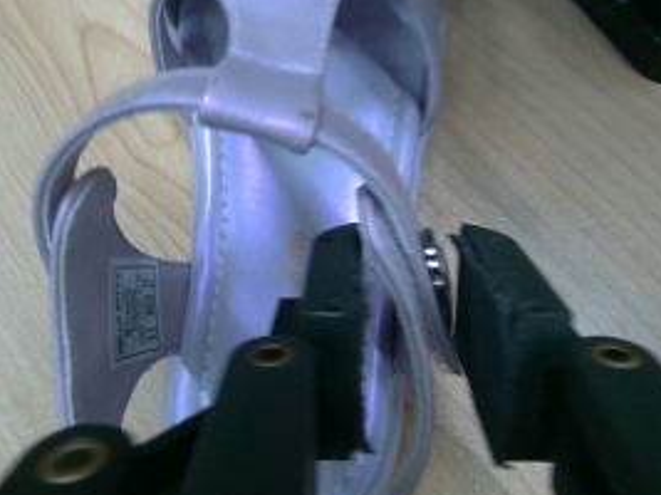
In terms of distance to the camera, which is greater: point (313, 221) or point (3, 337)?
Options: point (313, 221) | point (3, 337)
point (3, 337)

Point (3, 399) — depth?
Options: 14.1 centimetres | 21.7 centimetres
14.1 centimetres

Which object, point (466, 16) or point (352, 322), has more distance to the camera?
Options: point (466, 16) | point (352, 322)
point (466, 16)

Is point (461, 404) at less than 10 centimetres from the camera?
Options: No | Yes
No

How far is point (313, 221) from point (461, 404)?
Options: 11.7 centimetres | 5.9 centimetres
5.9 centimetres

what is distance of point (434, 216) to the camera
Options: 6.4 centimetres | 14.0 centimetres
14.0 centimetres

